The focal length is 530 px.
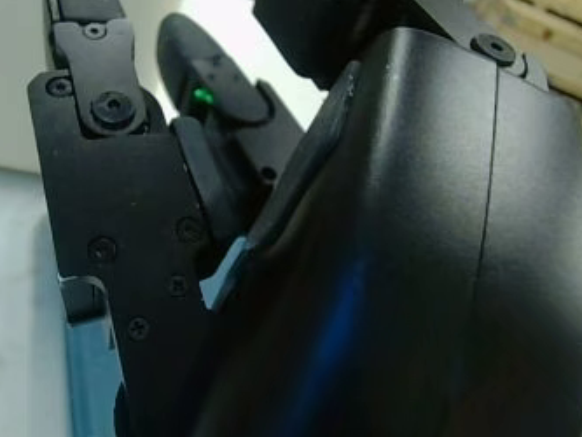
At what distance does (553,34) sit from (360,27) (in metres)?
3.21

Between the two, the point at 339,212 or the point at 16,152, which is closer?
the point at 339,212

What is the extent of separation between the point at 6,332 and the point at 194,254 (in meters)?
0.14

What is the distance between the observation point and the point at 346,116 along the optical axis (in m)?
0.07

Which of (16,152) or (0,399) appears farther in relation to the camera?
(16,152)

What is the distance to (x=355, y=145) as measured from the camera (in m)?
0.06

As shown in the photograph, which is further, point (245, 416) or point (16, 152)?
point (16, 152)

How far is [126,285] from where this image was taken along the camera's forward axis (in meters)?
0.07

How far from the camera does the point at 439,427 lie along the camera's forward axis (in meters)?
0.05

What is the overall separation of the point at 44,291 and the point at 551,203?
0.19 metres

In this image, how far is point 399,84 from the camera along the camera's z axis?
6.7 centimetres

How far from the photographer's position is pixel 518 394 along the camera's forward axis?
54 mm

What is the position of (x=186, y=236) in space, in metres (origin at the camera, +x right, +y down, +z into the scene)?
(-0.015, 0.003, 0.076)

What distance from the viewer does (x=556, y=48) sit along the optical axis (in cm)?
286.2

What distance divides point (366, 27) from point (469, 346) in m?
0.06

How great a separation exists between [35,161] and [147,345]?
19.6 cm

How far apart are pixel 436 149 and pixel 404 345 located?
24mm

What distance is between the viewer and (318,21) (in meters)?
0.09

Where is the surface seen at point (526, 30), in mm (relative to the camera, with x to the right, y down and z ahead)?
(1239, -996, 2843)

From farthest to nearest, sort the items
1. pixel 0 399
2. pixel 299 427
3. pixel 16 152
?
1. pixel 16 152
2. pixel 0 399
3. pixel 299 427

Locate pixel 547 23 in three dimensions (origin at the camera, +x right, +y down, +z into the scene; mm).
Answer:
(1326, -1016, 2802)

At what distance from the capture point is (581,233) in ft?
0.21

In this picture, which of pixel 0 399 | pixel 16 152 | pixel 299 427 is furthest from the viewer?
pixel 16 152
